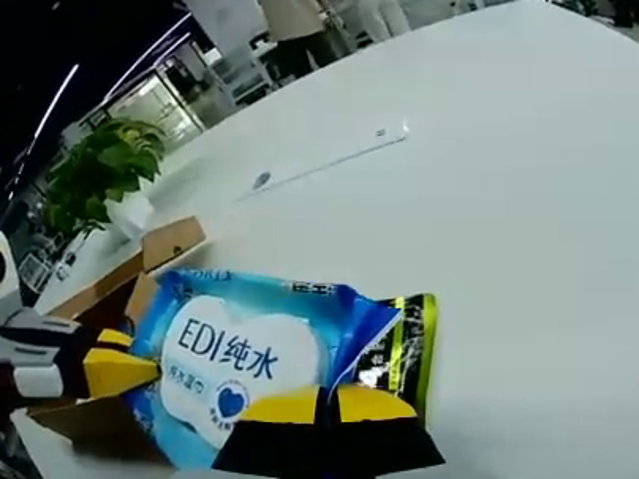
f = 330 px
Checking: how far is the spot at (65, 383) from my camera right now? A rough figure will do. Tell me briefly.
145 millimeters, roughly.

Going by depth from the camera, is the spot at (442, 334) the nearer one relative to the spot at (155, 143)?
yes

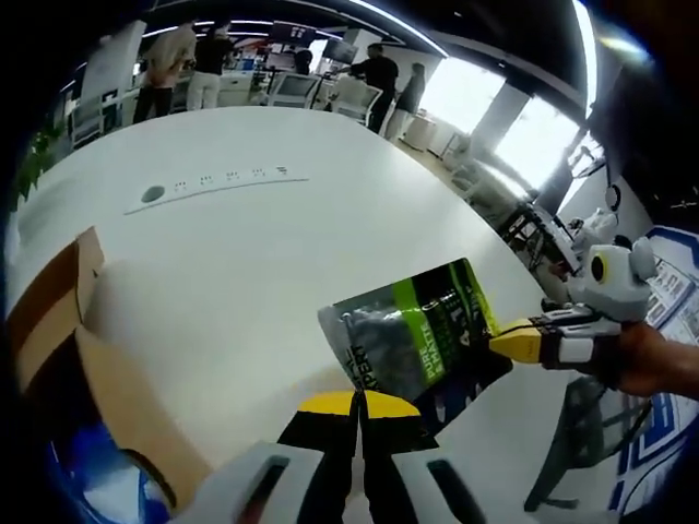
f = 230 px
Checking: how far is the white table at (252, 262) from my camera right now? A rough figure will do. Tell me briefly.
207 millimeters, roughly.

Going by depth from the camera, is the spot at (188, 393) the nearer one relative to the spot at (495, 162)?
yes

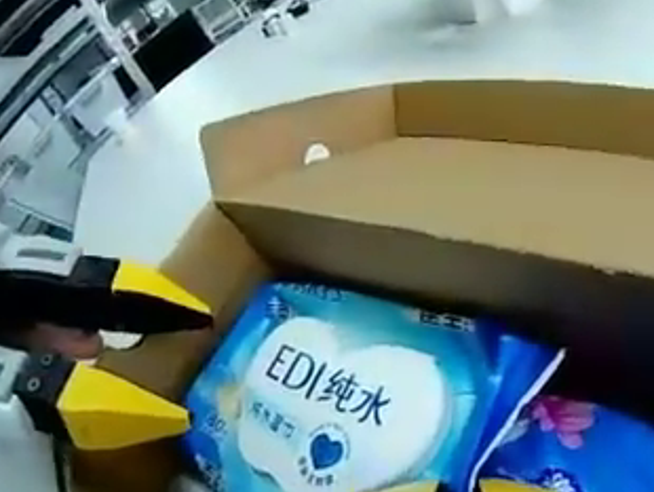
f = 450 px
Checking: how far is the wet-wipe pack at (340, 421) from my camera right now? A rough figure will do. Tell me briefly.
155 millimeters, roughly.

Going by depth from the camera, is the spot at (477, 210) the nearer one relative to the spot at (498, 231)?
no

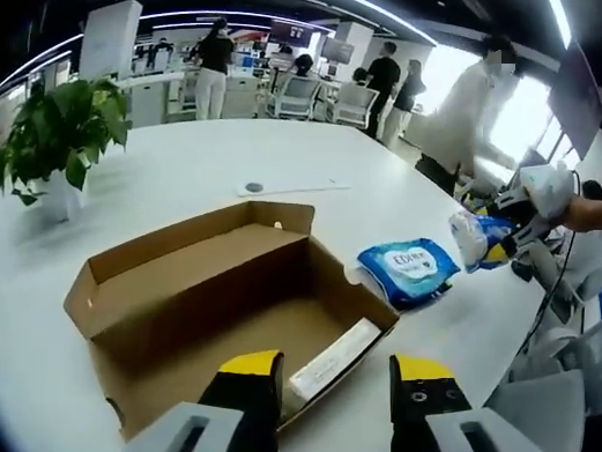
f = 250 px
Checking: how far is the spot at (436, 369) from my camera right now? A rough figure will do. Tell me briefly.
74 millimeters, roughly.

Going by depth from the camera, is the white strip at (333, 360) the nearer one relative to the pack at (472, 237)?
yes

